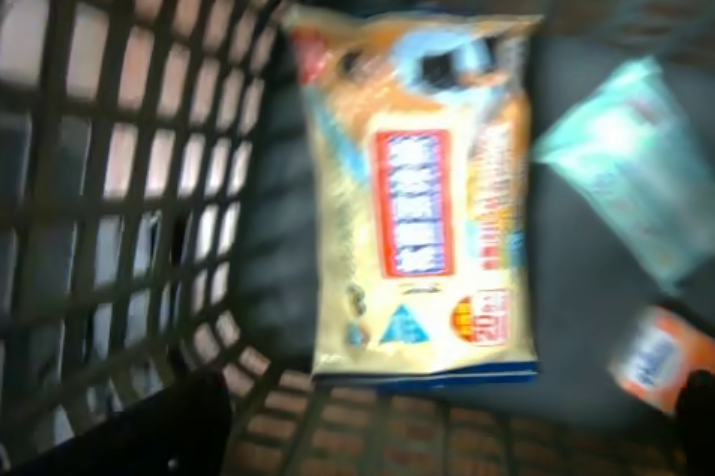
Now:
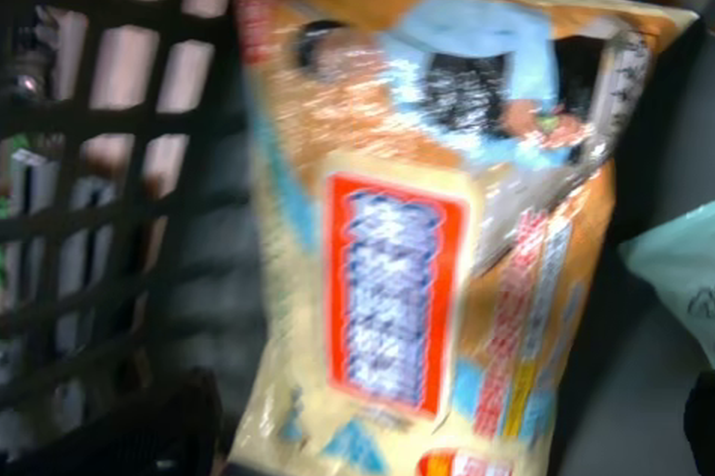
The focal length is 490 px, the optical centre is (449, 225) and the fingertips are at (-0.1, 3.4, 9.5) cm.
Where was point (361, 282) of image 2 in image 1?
[399, 193]
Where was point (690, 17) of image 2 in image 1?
[540, 17]
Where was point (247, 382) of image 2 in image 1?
[308, 322]
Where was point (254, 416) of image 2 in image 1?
[326, 336]
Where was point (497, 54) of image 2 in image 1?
[449, 51]
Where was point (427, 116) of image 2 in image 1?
[420, 87]
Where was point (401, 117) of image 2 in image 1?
[407, 91]
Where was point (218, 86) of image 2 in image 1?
[265, 114]
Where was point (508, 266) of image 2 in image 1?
[480, 156]
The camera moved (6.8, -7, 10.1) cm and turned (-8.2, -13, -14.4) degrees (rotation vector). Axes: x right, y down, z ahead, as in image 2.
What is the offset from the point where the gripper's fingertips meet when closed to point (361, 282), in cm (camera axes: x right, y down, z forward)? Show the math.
In image 1: (399, 193)
Lens distortion: small
Corrected for the turn = (399, 193) rotated by (8.2, 13, 14.4) degrees = (529, 124)
Shift in x = 529 - 361 = 168 px
Pixels from centre = 529 - 449 = 80 px
Depth = (focal length * move right - pixels from centre * move ahead) / shift = (490 * 6.8 - 80 * 10.1) / 168 = (3332 - 808) / 168 = 2524 / 168 = 15.0 cm
Right of the camera = (x - centre x) * depth / focal length = (361 - 449) * 15.0 / 490 = -2.7 cm
Down from the camera = (y - centre y) * depth / focal length = (282 - 225) * 15.0 / 490 = 1.7 cm
Offset = (right, down, depth) - fingertips = (-2.7, 1.7, 15.0) - (-0.1, 3.4, 9.5) = (-2.6, -1.7, 5.5) cm
Between the fingers? no
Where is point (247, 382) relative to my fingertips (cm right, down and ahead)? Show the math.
In image 1: (308, 322)
Lens distortion: small
Corrected for the turn = (308, 322) rotated by (8.2, 13, 14.4) degrees = (413, 226)
Shift in x = 413 - 247 = 166 px
Pixels from centre = 413 - 449 = -36 px
Depth = (focal length * move right - pixels from centre * move ahead) / shift = (490 * 6.8 - (-36) * 10.1) / 166 = (3332 - (-363.6)) / 166 = 3695.6 / 166 = 22.3 cm
Right of the camera = (x - centre x) * depth / focal length = (247 - 449) * 22.3 / 490 = -9.2 cm
Down from the camera = (y - centre y) * depth / focal length = (382 - 225) * 22.3 / 490 = 7.1 cm
Offset = (right, down, depth) - fingertips = (-9.2, 7.1, 22.3) - (-0.1, 3.4, 9.5) = (-9.1, 3.7, 12.8) cm
Between the fingers? no
